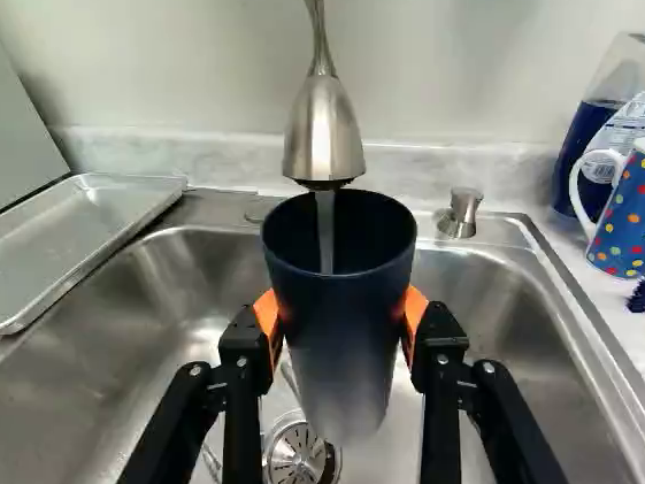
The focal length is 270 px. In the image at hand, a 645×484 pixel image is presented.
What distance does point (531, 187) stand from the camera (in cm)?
41.1

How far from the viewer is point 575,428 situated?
0.221 metres

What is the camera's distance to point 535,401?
0.274 meters

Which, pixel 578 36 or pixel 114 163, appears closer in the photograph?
pixel 578 36

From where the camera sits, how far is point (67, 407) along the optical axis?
0.325 meters

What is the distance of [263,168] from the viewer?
48.4 centimetres

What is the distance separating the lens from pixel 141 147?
505 millimetres

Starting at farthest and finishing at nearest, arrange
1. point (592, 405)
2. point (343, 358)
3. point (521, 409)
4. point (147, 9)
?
point (147, 9)
point (592, 405)
point (343, 358)
point (521, 409)

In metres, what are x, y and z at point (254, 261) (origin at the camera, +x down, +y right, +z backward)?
(0.032, -0.104, -0.431)

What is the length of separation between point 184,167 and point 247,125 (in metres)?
0.142

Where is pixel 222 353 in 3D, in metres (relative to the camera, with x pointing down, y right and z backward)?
(0.050, -0.044, -0.124)

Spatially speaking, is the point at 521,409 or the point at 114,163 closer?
the point at 521,409

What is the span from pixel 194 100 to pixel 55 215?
0.954ft

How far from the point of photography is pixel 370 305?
0.119 meters

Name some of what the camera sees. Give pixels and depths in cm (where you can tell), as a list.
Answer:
- water stream (325, 232)
- faucet (325, 132): 15.7 cm
- sink (162, 289): 43.9 cm
- dark cup (339, 336): 12.7 cm
- metal tray (59, 252): 37.7 cm

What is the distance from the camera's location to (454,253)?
36.2 centimetres

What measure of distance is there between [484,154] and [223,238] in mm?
415

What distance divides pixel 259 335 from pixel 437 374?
0.084 meters
